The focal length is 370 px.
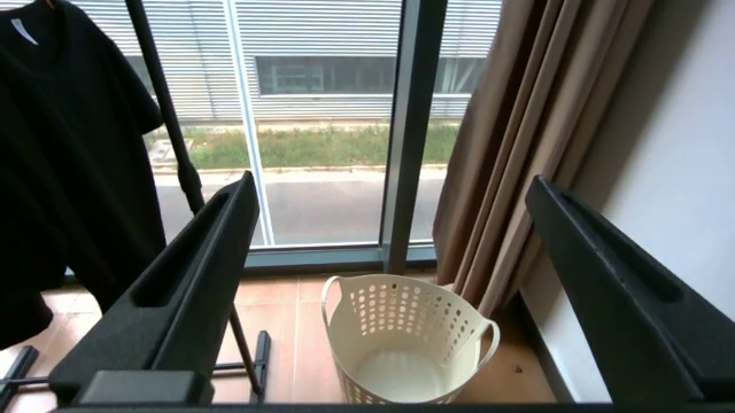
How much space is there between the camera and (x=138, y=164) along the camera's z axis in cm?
59.4

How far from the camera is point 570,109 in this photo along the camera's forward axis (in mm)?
691
